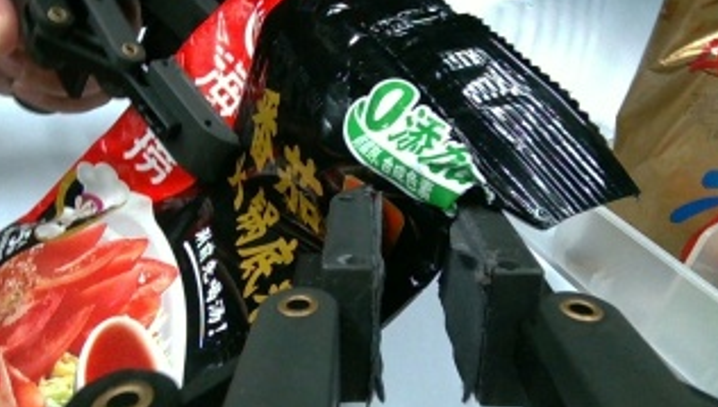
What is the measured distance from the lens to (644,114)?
0.180m

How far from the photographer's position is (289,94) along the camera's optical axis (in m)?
0.131

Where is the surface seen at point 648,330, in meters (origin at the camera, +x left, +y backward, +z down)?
(-0.113, -0.193, 0.050)

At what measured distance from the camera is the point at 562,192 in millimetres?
94

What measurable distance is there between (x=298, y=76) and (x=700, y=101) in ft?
0.459

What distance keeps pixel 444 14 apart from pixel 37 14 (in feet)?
0.422

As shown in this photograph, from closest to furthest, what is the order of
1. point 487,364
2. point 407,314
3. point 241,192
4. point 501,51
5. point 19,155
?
point 487,364
point 501,51
point 241,192
point 407,314
point 19,155

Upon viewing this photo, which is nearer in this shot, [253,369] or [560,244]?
[253,369]

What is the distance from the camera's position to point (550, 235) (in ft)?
0.728

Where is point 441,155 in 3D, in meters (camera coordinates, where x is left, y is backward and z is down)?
(-0.016, -0.097, -0.009)

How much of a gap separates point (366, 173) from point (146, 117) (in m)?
0.101

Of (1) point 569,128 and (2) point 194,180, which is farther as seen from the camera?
(2) point 194,180

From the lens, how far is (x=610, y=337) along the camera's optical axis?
0.062 metres

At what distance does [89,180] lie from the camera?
0.187m

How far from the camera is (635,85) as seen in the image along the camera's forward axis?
18.3cm

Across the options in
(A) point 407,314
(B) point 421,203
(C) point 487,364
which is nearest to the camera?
(C) point 487,364

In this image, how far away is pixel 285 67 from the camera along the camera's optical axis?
13.4 centimetres

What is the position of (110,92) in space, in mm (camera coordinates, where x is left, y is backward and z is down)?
(89, -176, -40)

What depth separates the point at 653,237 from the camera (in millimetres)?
197

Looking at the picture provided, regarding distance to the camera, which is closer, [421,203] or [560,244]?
[421,203]

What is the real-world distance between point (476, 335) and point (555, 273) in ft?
0.564

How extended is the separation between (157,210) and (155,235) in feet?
0.034

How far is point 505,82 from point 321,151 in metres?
0.045
